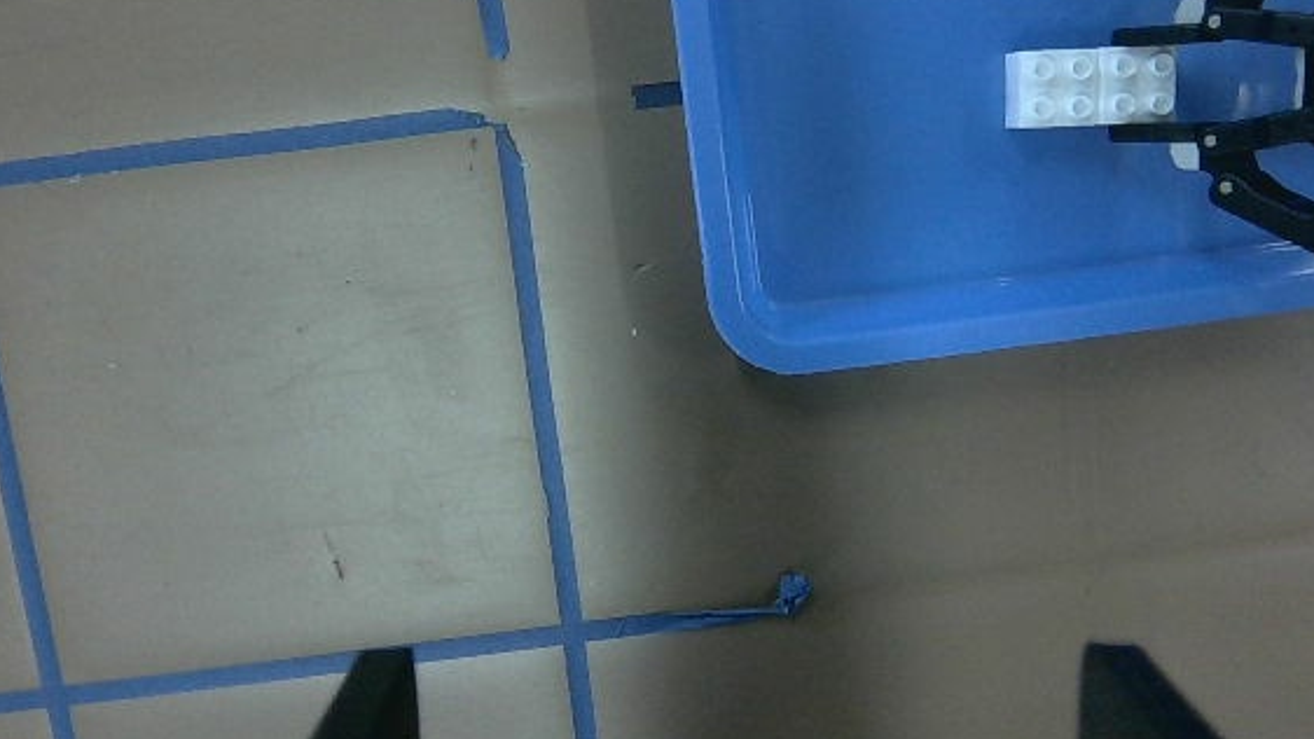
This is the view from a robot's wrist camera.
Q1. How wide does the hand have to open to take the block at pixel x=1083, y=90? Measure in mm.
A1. 32 millimeters.

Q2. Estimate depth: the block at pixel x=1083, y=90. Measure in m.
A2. 0.452 meters.

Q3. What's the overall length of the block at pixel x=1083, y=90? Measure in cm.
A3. 6.9 centimeters.

